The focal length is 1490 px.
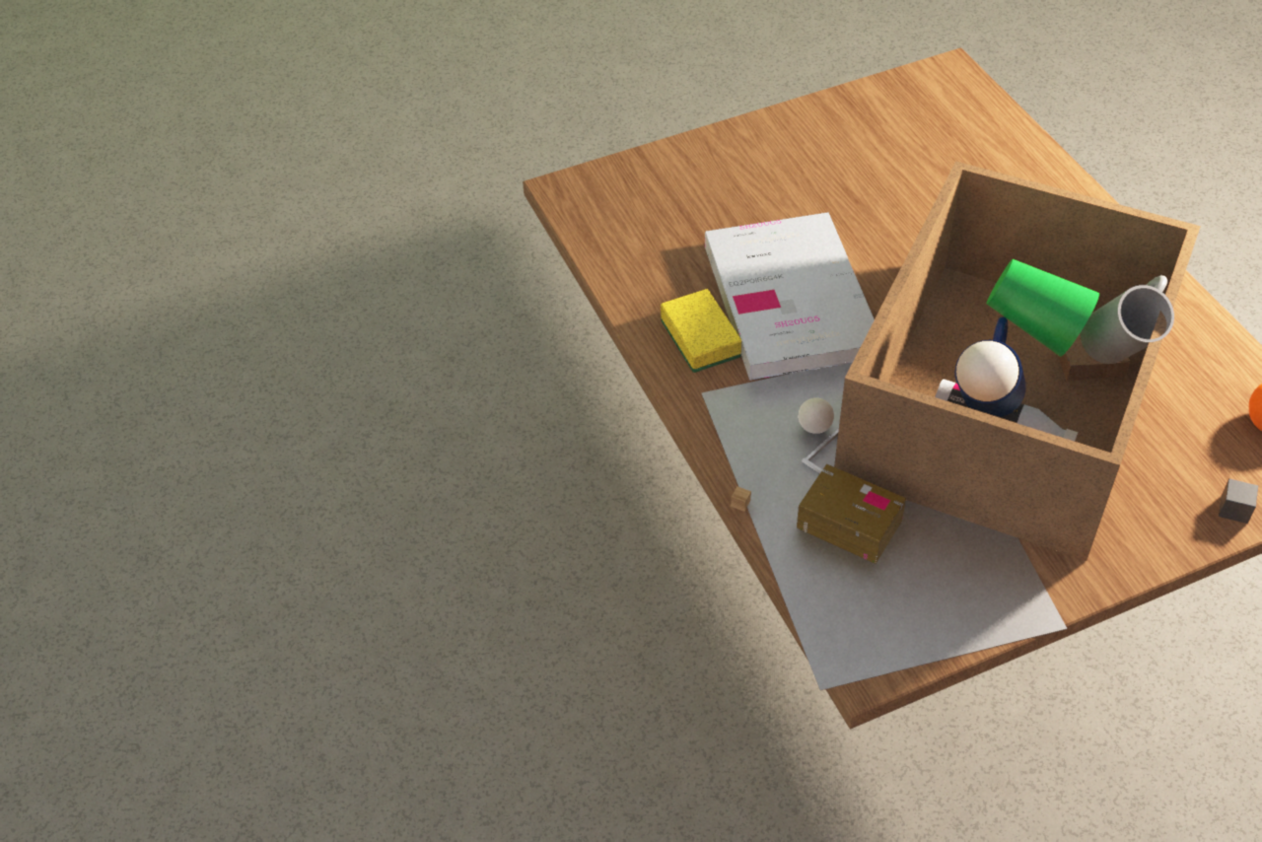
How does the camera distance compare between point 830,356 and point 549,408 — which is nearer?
point 830,356

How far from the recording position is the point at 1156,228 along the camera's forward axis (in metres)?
1.78

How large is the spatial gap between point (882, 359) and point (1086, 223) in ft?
1.05

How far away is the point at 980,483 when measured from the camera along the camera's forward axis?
5.411ft

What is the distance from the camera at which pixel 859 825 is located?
6.938ft

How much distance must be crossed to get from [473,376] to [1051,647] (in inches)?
43.50

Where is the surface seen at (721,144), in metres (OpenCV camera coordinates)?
(0.131, -0.401, 2.159)

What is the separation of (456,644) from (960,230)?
1.00 m

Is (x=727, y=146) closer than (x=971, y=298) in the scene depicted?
No

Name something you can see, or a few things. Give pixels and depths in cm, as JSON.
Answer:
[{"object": "mug", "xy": [1137, 317], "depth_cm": 172.8}]

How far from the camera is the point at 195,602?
239.5 cm

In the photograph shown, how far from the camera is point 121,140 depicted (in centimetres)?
317.7

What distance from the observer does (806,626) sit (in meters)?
1.62

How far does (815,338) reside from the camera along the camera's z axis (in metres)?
1.86

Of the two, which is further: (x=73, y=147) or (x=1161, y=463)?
(x=73, y=147)

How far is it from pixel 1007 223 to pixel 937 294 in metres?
0.13

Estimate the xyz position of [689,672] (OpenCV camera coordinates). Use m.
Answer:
(0.090, 0.386, 2.285)

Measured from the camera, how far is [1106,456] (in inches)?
60.74
